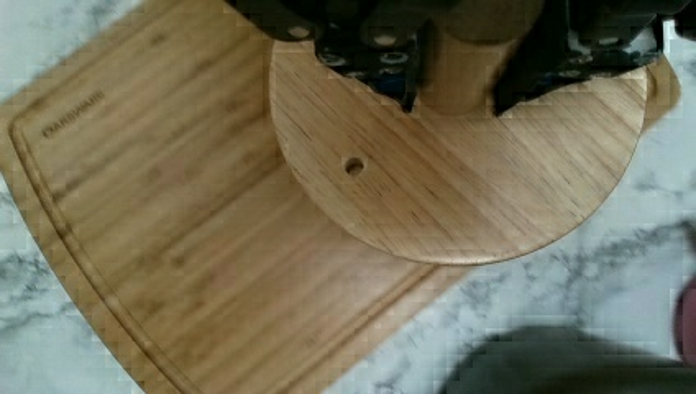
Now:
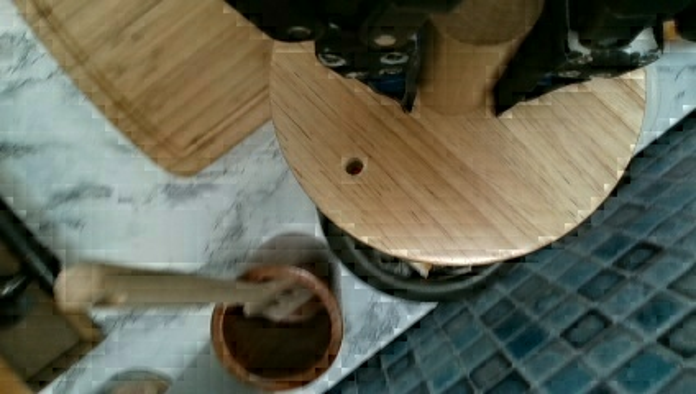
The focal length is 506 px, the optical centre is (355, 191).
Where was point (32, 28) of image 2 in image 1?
[43, 257]
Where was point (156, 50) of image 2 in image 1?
[204, 282]
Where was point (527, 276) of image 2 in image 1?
out of view
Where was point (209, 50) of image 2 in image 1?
[274, 280]
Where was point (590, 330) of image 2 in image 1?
out of view
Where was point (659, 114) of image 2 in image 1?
out of view
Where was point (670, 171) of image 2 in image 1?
out of view
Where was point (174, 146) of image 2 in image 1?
out of view
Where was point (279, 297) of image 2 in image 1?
out of view
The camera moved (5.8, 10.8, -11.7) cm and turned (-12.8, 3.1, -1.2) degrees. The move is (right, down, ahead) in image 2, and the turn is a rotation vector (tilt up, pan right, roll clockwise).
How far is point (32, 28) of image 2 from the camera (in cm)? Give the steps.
Match in image 1: (43, 257)
Lens distortion: small
Without the rotation = (43, 257) rotated by (12.8, -3.1, 1.2) degrees = (5, 137)
Parallax in y = 137 - 28 = 109 px
Pixels from centre = 137 - 191 = -54 px
Depth = (focal length * move down - pixels from centre * move ahead) / parallax = (506 * 10.8 - (-54) * (-11.7)) / 109 = (5464.8 - 631.8) / 109 = 4833 / 109 = 44.3 cm
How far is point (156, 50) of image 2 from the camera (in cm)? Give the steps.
Match in image 1: (204, 282)
Lens distortion: small
Without the rotation = (204, 282) rotated by (12.8, -3.1, 1.2) degrees = (175, 165)
Parallax in y = 165 - 50 = 115 px
Pixels from centre = 165 - 191 = -26 px
Depth = (focal length * move down - pixels from centre * move ahead) / parallax = (506 * 10.8 - (-26) * (-11.7)) / 115 = (5464.8 - 304.2) / 115 = 5160.6 / 115 = 44.9 cm
